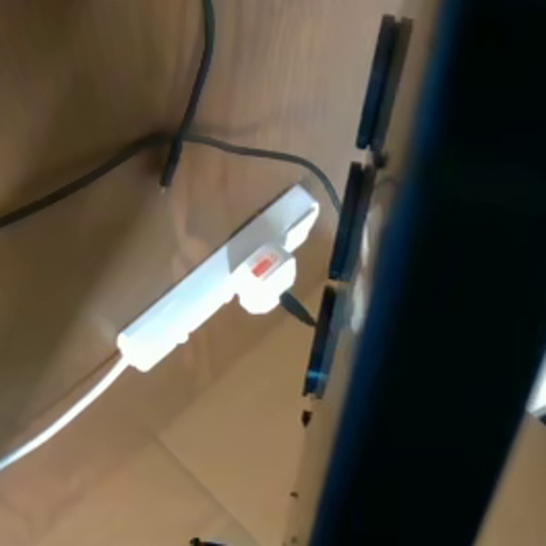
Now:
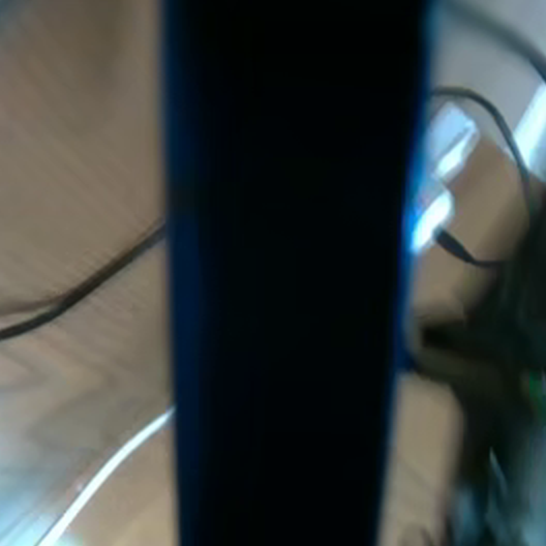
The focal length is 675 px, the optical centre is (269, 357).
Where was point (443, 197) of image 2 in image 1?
[289, 265]
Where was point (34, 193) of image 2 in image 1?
out of view
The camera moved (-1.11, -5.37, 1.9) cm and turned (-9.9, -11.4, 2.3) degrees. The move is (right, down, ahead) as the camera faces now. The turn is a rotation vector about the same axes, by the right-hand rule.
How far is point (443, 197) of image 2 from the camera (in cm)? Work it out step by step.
Same point in image 1: (289, 265)
Lens distortion: small
Corrected for the turn = (289, 265) rotated by (9.9, 11.4, -2.3) degrees = (424, 134)
Disparity in y = 134 - 197 = -63 px
Pixels from centre = 134 - 357 = -223 px
Depth = (focal length × move down - pixels from centre × move ahead) / disparity = (675 × (-5.37) - (-223) × 1.9) / (-63) = (-3624.75 - (-423.7)) / (-63) = -3201.05 / (-63) = 50.8 cm
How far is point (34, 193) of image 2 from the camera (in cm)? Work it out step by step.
Same point in image 1: out of view, so can't triangulate
Depth by eye ≈ 21.1 cm
